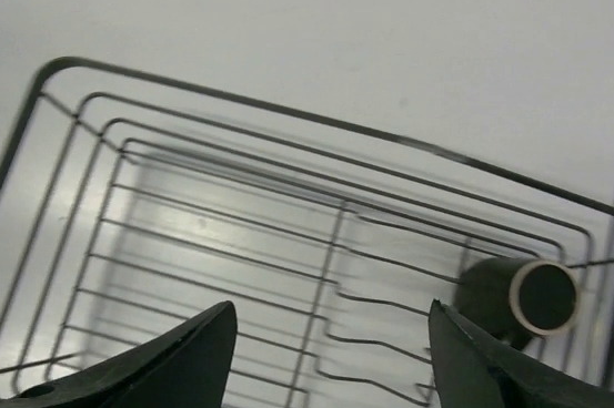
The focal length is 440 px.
Input: If someone wants to set a spoon beside the dark mug on the same side as the gripper, which side, left or right, in the camera's view should they use?
Output: left
Input: If the gripper swept sideways toward the dark mug, which of its sides, right or left, would the gripper reach first, as seen from the camera?
Output: left
Input: If a hand at the photo's centre reaches for the dish rack at pixel x=161, y=199, does it go right or left?
Output: left
